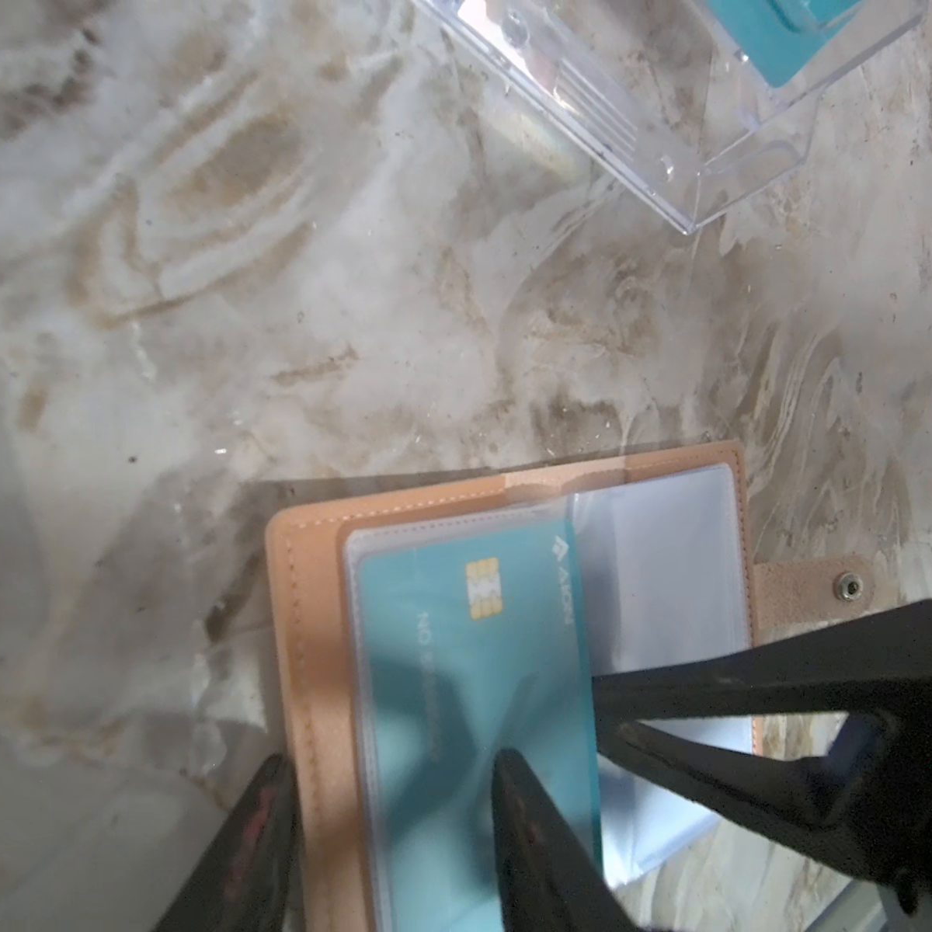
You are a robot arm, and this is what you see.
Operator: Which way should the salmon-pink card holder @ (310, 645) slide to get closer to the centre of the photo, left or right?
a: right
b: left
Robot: a
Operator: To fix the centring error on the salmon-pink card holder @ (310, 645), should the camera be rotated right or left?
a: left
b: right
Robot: a
